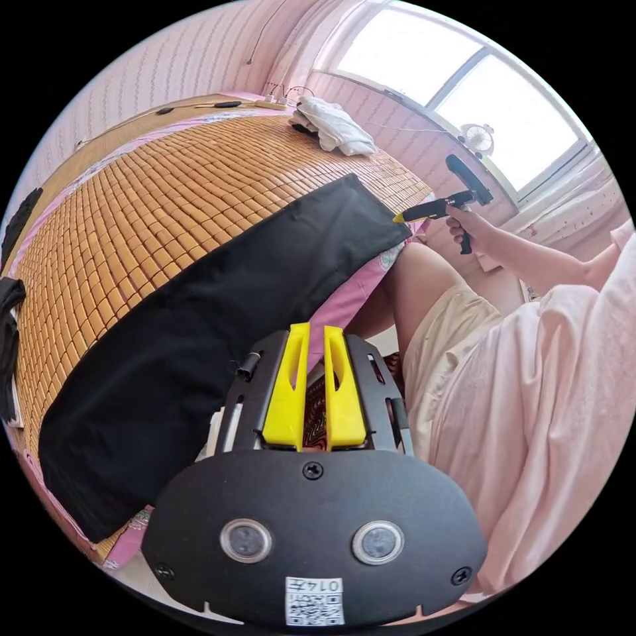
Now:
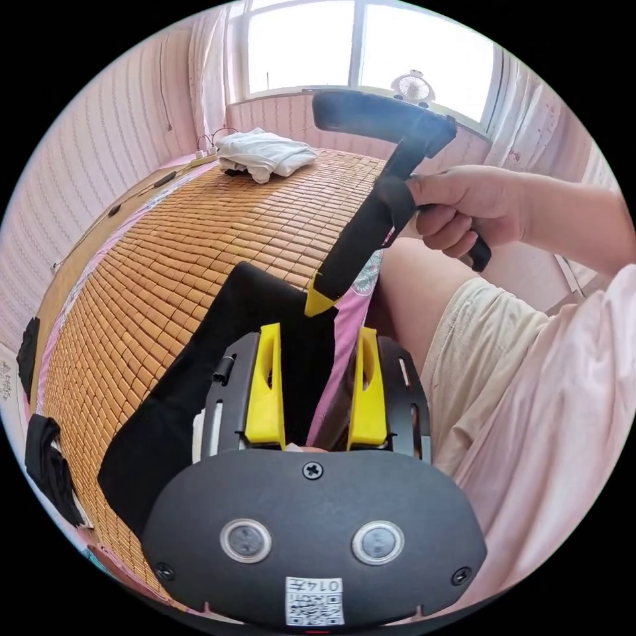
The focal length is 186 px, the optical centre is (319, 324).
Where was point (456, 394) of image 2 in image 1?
[441, 342]
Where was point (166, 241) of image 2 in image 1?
[227, 153]
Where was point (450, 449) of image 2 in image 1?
[440, 367]
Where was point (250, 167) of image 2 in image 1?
[321, 133]
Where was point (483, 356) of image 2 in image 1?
[463, 323]
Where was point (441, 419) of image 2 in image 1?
[427, 359]
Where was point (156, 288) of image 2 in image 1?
[209, 184]
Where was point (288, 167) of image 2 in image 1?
[352, 149]
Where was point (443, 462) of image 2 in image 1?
[435, 376]
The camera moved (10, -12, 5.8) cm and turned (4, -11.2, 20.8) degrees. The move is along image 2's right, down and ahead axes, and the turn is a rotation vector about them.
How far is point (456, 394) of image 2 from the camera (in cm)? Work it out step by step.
Match in image 1: (441, 342)
Lens distortion: too large to triangulate
Depth ≈ 17.7 cm
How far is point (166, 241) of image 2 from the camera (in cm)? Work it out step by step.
Match in image 1: (227, 153)
Lens distortion: too large to triangulate
Depth ≈ 41.3 cm
